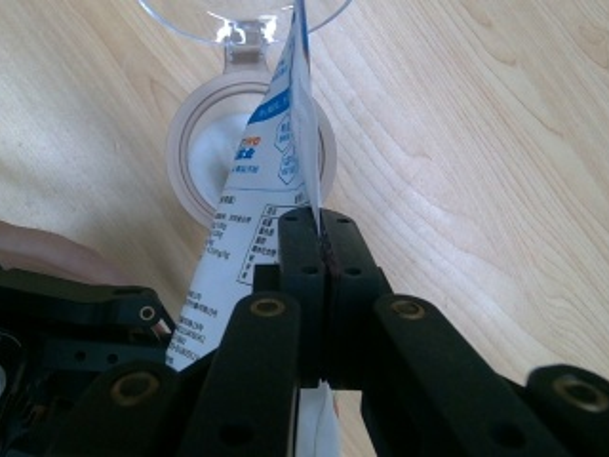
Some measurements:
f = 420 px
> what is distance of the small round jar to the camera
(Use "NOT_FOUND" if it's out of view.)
About 188 mm.
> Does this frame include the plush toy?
No.
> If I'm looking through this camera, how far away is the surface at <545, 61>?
About 318 mm.
